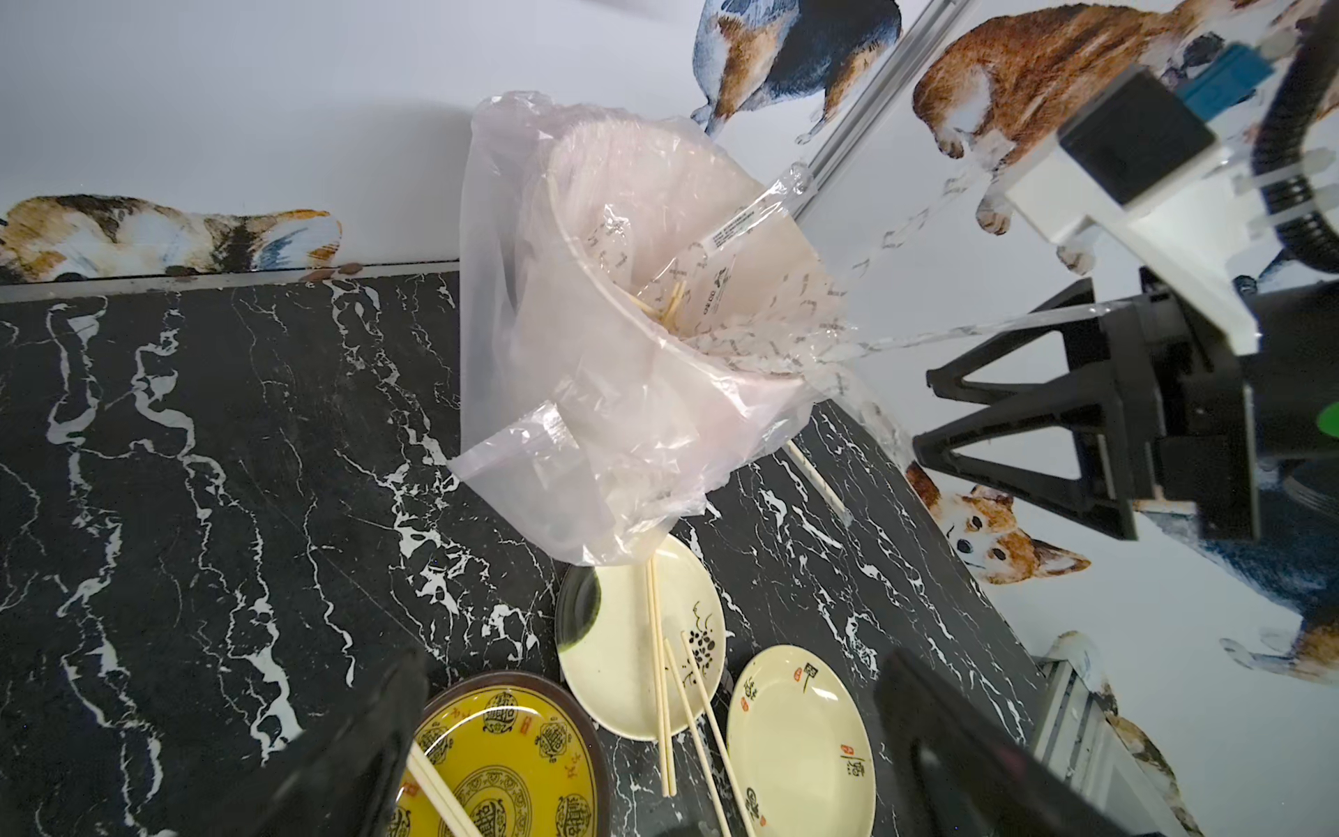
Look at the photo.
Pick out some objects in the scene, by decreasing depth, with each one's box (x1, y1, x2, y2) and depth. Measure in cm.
- white plate: [727, 645, 876, 837]; 39.7 cm
- white plate: [557, 536, 726, 741]; 37.2 cm
- clear plastic bag: [451, 93, 840, 565]; 30.6 cm
- yellow plate: [386, 672, 610, 837]; 30.6 cm
- clear plastic wrapper: [687, 300, 1130, 383]; 24.1 cm

